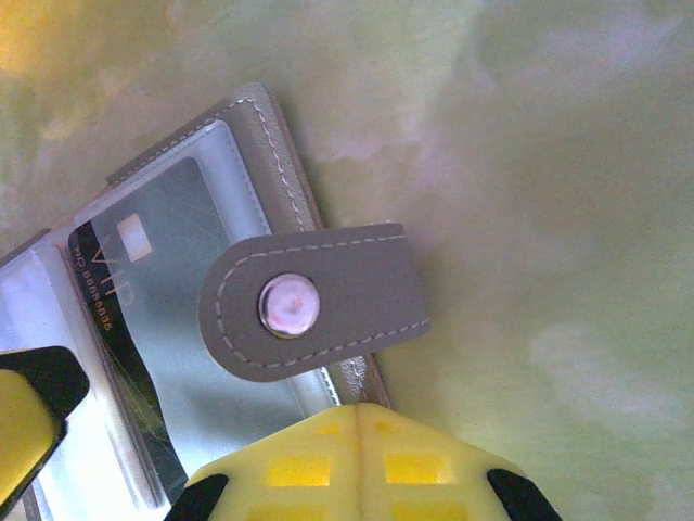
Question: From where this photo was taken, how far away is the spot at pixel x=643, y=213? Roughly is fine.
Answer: 7 cm

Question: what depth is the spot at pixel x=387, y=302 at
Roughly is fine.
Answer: 7 cm

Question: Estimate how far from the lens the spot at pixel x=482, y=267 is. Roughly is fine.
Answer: 8 cm

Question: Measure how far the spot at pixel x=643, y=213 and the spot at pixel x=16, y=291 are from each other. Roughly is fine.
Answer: 17 cm

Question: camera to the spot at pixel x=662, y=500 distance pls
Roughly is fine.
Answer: 7 cm

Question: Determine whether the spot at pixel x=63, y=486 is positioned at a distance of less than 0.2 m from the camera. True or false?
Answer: True

